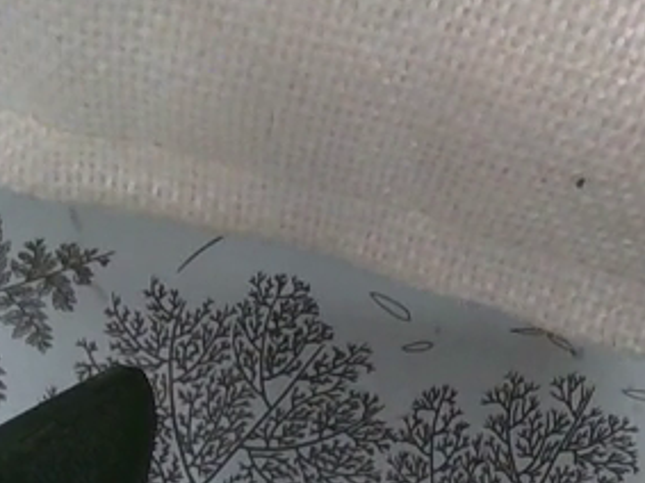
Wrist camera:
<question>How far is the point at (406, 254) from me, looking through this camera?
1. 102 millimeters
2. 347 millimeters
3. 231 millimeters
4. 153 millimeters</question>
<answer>1</answer>
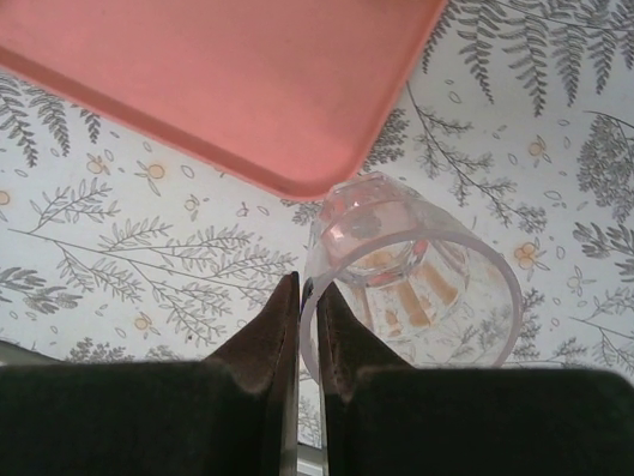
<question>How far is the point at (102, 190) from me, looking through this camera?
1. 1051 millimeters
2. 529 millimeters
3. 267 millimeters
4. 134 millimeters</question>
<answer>3</answer>
